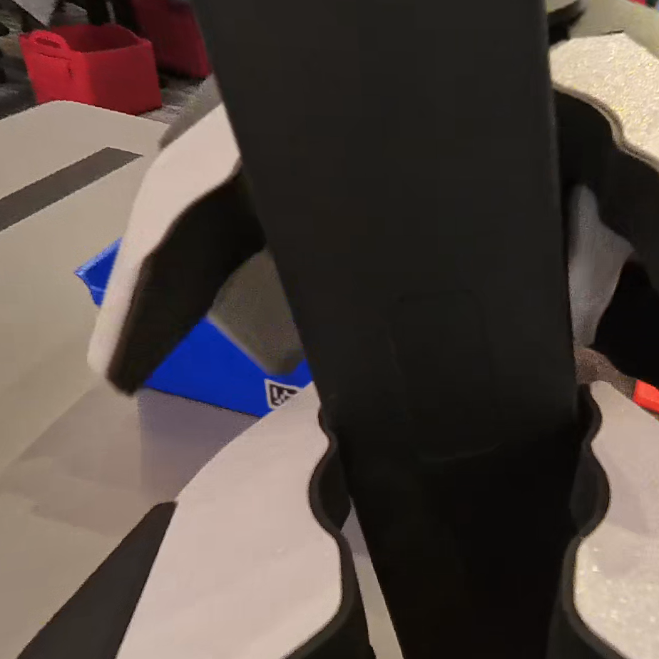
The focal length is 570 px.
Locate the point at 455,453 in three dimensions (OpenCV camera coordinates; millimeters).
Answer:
(25, 24, 104)

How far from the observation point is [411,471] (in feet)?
0.35

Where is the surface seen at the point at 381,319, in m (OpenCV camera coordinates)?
(0.010, -0.001, 0.097)

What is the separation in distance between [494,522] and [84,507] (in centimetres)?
35.6

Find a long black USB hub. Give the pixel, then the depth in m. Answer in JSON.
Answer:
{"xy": [369, 43], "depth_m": 0.084}

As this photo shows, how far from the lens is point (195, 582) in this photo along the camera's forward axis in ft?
0.26

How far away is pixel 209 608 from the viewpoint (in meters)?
0.07

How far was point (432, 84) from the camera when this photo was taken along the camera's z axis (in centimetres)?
8.4

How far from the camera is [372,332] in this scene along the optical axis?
0.10 meters

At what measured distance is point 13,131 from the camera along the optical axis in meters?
0.90

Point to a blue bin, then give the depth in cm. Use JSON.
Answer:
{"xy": [213, 361], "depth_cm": 44.5}

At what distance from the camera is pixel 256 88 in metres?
0.09

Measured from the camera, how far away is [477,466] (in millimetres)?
104
